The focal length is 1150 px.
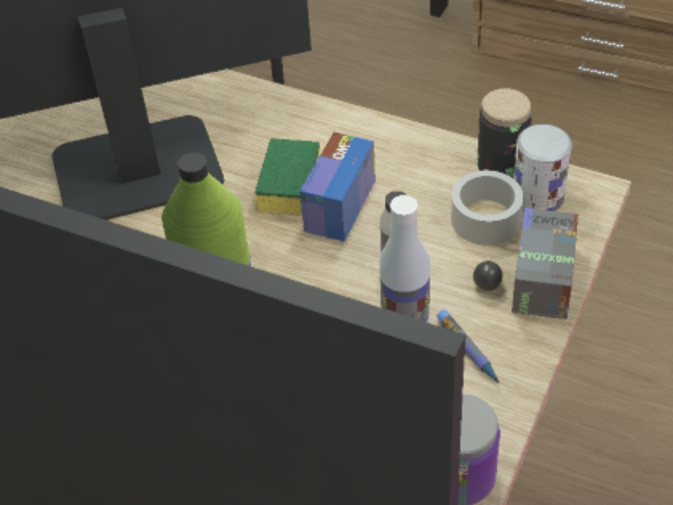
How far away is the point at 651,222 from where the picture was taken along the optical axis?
2.705 meters

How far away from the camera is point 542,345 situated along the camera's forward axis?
1.434 meters

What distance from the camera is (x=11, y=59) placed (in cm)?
149.0

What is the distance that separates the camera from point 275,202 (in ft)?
5.241

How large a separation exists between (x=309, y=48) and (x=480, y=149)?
279 millimetres

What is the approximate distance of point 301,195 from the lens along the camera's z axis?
1.534 metres

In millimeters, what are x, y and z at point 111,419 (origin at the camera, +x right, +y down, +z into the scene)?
(-198, 148, 1054)

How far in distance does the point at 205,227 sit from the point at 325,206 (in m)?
0.302

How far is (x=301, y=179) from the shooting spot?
5.251ft

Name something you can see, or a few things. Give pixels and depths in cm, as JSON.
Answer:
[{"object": "bottle", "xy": [405, 264], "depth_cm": 133.0}, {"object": "jar", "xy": [501, 130], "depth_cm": 155.9}, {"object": "box", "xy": [545, 264], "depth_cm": 143.6}, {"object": "ball", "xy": [488, 275], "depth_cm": 147.1}]

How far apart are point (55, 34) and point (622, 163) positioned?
1.738 metres

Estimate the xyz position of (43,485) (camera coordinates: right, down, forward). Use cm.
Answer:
(-29.8, 23.8, 123.0)

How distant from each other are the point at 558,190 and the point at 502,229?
10.0cm

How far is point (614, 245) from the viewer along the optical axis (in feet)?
8.736

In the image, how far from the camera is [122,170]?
1.637 m
